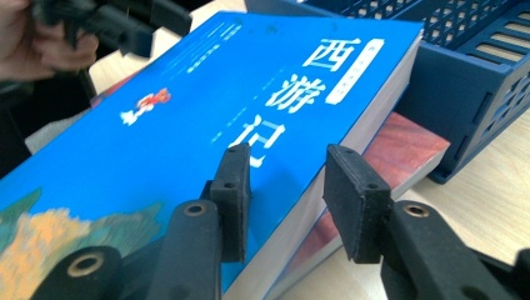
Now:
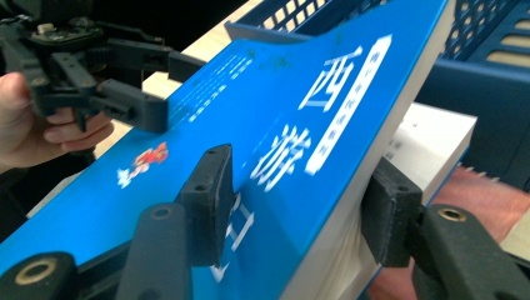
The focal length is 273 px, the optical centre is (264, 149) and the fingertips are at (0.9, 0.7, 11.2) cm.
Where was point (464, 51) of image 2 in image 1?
[455, 41]
